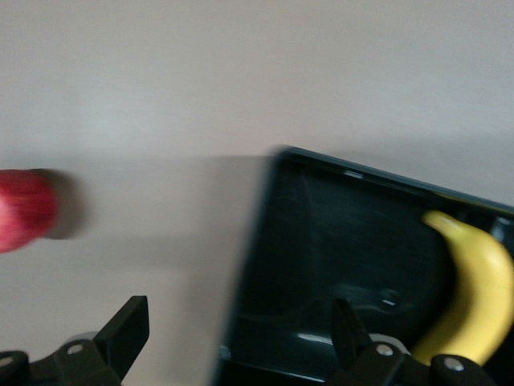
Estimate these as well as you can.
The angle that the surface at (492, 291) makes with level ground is 15°.
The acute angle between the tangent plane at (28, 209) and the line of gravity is 2°.
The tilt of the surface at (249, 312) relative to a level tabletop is 0°.
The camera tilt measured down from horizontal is 80°.
